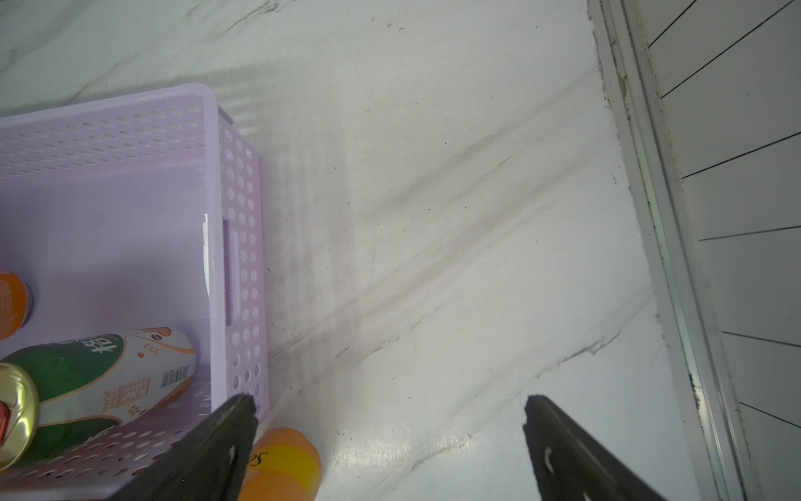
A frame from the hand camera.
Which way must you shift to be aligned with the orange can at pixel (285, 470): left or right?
Left.
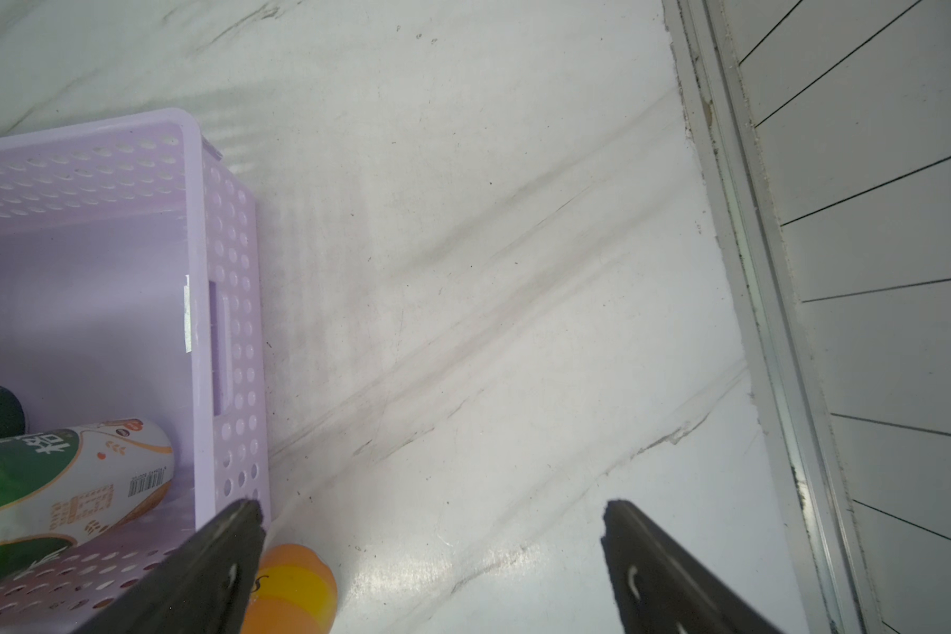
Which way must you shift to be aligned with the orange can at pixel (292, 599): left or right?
Left.
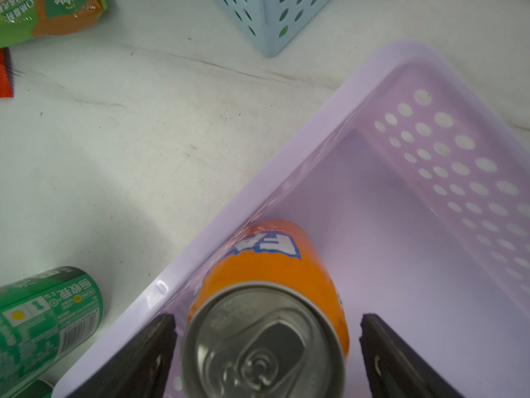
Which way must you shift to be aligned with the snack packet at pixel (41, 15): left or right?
Left.
